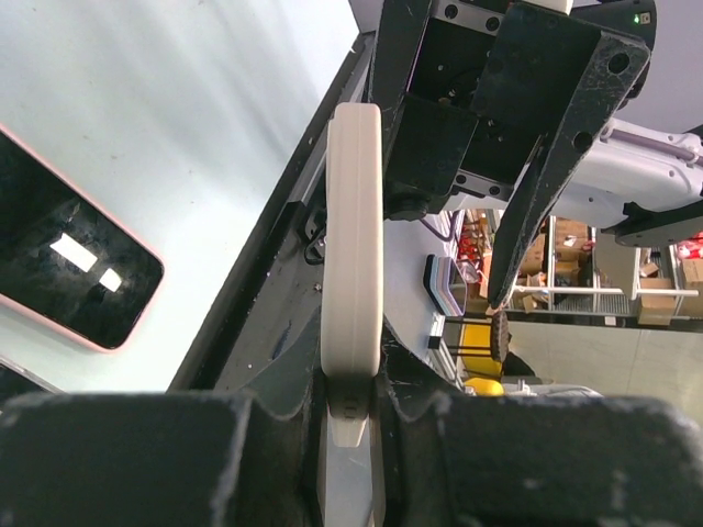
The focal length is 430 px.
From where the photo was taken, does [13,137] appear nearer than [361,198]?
No

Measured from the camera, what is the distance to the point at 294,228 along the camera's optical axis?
46.5 centimetres

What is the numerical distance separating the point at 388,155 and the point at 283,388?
0.507 feet

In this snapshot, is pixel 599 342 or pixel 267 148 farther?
pixel 599 342

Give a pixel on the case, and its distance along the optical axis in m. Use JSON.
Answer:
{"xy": [353, 242], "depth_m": 0.090}

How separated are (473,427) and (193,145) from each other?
1.183ft

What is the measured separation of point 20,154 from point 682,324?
16.313ft

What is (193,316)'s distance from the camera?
1.137ft

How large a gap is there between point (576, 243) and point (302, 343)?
452.7cm

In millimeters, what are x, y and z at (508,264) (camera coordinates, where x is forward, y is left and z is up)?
(186, -66, 1)

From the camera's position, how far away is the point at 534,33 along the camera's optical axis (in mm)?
190

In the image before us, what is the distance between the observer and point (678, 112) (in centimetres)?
65.1

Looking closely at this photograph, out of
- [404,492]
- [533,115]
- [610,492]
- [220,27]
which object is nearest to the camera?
[610,492]

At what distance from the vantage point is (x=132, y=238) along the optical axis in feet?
0.935

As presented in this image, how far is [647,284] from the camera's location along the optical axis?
13.266 feet

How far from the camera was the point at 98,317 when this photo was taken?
0.265 m

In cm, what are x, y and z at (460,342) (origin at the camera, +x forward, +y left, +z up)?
(384.5, -94.5, -67.4)

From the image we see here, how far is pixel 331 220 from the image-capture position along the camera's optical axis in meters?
0.092
